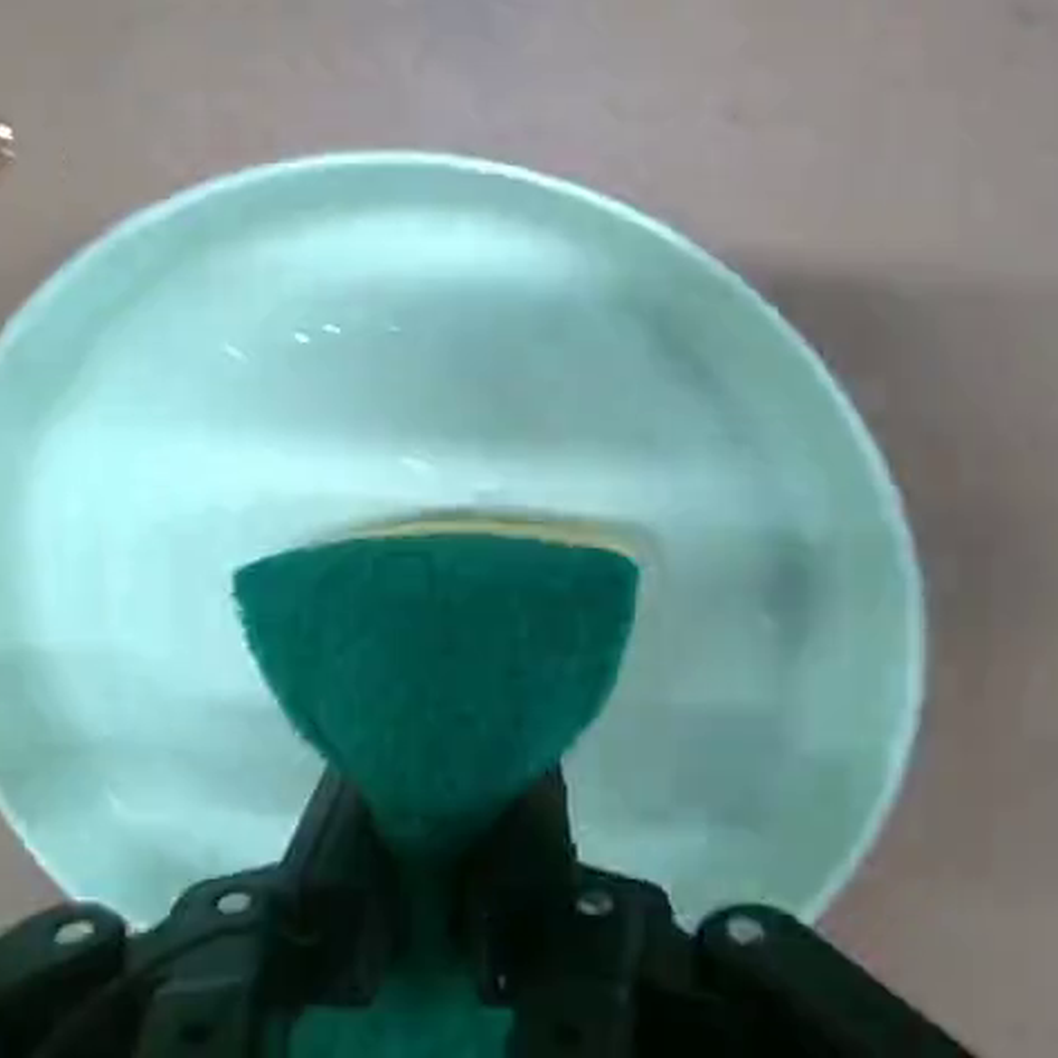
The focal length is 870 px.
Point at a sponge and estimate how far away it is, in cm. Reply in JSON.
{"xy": [435, 654], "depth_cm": 12.7}
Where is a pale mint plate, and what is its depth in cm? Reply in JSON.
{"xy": [110, 412], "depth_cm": 16.2}
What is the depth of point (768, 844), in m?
0.172
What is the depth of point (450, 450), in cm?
16.1
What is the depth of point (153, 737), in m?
0.186
